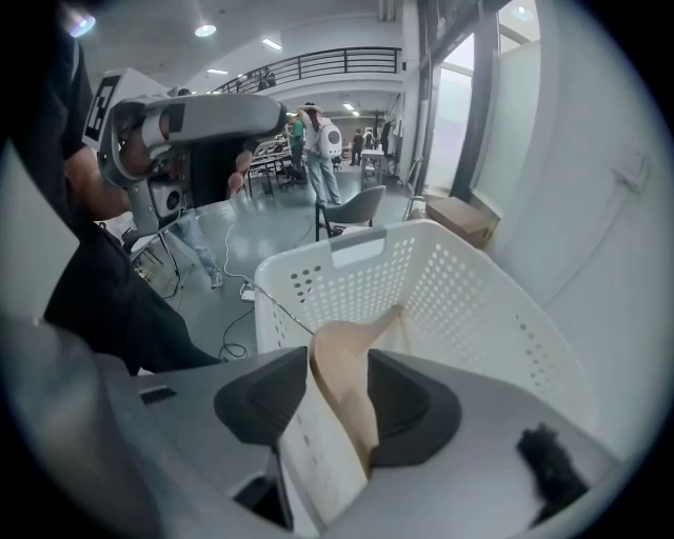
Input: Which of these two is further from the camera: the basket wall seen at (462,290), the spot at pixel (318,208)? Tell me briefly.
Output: The spot at pixel (318,208) is more distant.
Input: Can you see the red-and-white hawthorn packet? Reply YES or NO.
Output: NO
